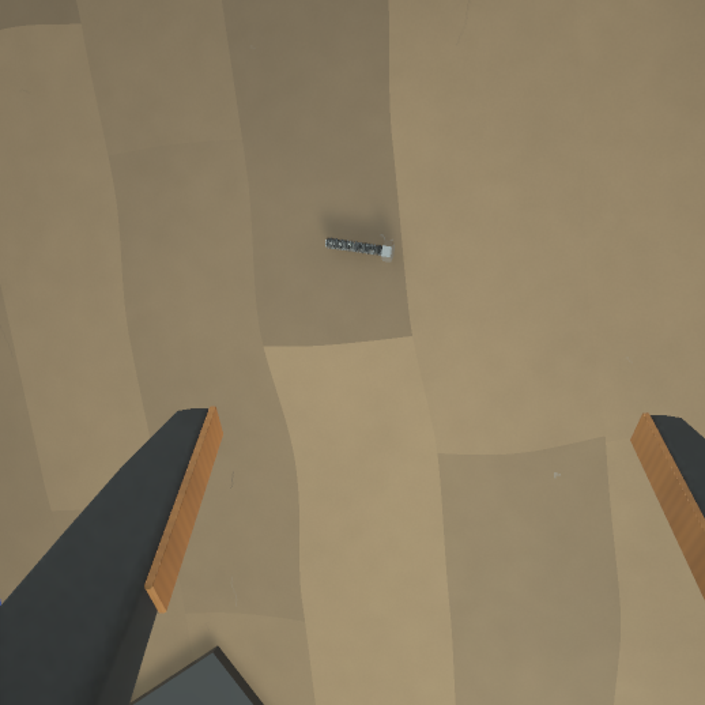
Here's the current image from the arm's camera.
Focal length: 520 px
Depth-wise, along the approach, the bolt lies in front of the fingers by 3 in.
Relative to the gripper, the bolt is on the left.
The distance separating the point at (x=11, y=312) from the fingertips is 8 in.
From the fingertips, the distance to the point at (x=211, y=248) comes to 5 in.
